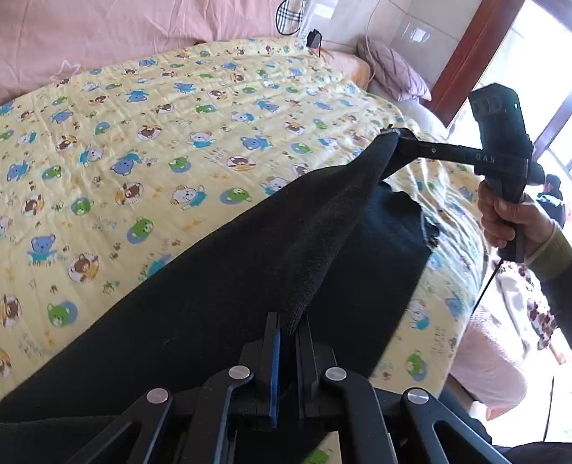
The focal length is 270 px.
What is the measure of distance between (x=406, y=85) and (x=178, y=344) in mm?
1623

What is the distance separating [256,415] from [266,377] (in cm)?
1.5

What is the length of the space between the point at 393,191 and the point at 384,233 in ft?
0.36

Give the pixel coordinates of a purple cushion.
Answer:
[392,67]

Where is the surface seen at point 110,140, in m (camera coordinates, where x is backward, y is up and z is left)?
(-0.266, 0.118, 0.216)

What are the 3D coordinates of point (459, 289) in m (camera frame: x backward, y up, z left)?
(-0.275, -0.068, -0.216)

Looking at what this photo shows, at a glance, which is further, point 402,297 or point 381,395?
point 402,297

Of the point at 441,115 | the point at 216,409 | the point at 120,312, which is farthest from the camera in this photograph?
the point at 441,115

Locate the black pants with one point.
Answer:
[250,274]

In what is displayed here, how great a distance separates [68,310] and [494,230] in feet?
1.24

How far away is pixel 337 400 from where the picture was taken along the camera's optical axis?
0.211 feet

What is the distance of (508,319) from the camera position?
87.9 centimetres

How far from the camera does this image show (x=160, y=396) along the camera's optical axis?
0.06 metres

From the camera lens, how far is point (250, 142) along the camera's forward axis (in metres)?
0.34

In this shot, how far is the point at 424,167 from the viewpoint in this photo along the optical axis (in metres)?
0.43

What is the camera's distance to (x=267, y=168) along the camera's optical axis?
1.018 feet

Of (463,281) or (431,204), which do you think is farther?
(431,204)

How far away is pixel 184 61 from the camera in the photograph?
0.42m

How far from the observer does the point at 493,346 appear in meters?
0.79
